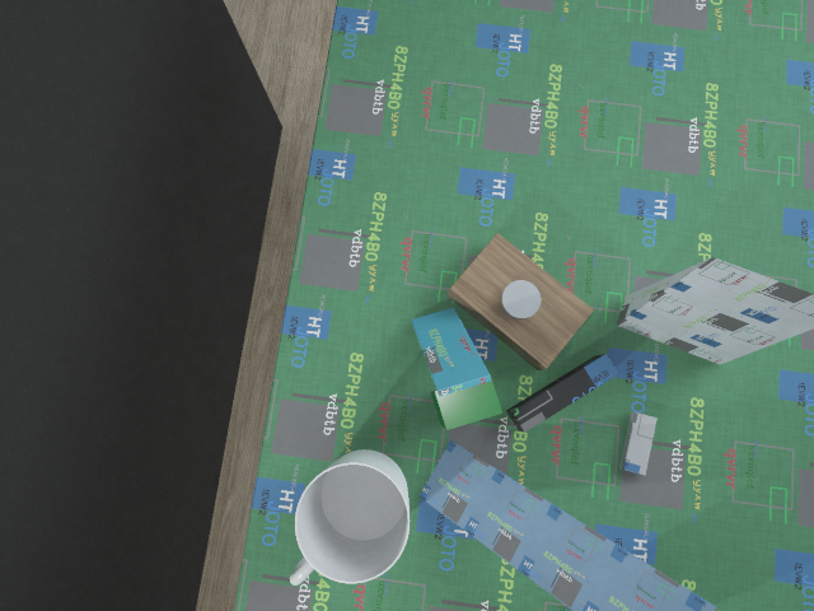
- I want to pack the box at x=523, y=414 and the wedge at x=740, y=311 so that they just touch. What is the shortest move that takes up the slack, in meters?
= 0.040
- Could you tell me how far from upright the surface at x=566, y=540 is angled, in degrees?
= 57
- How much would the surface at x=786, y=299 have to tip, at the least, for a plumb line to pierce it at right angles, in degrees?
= 79
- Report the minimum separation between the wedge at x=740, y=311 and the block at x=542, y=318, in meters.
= 0.037
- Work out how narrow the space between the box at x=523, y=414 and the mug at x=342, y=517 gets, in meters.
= 0.122
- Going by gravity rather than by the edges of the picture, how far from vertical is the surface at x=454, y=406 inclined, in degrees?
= 90
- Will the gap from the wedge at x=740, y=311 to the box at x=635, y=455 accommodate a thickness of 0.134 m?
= no
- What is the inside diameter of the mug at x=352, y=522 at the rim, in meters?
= 0.088
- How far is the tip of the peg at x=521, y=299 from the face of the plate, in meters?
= 0.007
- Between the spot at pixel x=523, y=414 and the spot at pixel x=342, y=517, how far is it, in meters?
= 0.206
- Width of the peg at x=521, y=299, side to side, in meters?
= 0.038
